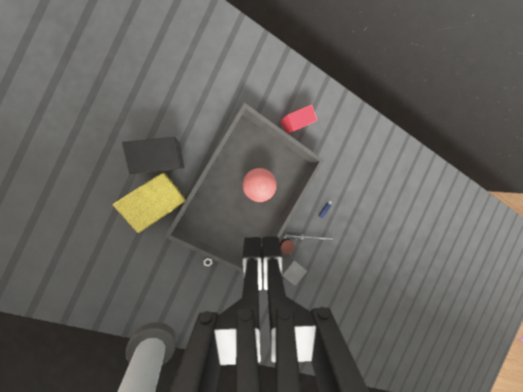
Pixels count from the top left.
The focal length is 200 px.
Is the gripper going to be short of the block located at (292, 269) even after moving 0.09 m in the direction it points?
yes
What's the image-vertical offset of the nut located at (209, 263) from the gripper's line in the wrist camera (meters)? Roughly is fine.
0.21 m down
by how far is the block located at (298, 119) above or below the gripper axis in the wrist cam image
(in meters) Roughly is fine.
0.07 m up
